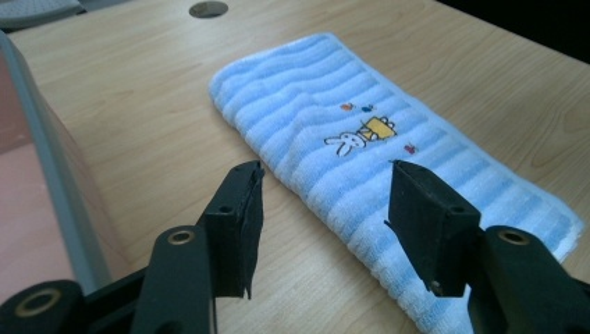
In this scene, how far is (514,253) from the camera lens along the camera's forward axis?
61 millimetres

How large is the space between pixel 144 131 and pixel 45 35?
0.220 m

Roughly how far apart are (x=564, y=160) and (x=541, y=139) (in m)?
0.023

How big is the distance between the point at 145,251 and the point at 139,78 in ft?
0.602

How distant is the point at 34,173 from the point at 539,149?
382mm

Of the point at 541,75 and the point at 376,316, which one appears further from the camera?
the point at 541,75

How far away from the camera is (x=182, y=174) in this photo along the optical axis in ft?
0.725

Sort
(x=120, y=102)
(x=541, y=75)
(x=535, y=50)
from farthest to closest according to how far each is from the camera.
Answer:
(x=535, y=50), (x=541, y=75), (x=120, y=102)

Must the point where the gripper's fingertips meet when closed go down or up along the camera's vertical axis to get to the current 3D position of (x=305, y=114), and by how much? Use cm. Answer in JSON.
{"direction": "up", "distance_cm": 4.5}

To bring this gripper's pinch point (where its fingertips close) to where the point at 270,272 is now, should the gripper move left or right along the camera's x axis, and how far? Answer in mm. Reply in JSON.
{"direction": "left", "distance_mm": 24}

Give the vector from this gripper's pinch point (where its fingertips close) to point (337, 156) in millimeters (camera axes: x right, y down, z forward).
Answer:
(18, -14, 84)

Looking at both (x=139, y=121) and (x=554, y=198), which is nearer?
(x=554, y=198)

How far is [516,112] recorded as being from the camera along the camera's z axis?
0.263 metres

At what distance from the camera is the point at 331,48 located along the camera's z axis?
28.1 cm

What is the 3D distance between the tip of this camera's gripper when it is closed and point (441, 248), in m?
0.050

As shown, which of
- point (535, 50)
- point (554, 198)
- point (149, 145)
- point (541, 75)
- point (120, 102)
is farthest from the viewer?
point (535, 50)

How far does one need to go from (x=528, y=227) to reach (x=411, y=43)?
0.231 m

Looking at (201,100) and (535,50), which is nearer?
(201,100)

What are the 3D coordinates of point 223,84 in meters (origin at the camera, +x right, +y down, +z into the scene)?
(-0.059, -0.068, 0.247)

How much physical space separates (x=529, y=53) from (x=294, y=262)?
338 mm

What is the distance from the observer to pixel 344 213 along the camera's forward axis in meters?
0.171

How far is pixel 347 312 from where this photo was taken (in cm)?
16.4

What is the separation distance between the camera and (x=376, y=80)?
26.0 centimetres

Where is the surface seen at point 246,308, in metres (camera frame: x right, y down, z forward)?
(-0.027, 0.077, 0.165)

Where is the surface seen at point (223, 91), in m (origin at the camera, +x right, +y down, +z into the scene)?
(-0.058, -0.062, 0.244)

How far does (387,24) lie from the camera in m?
0.355

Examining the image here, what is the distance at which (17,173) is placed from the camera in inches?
8.49
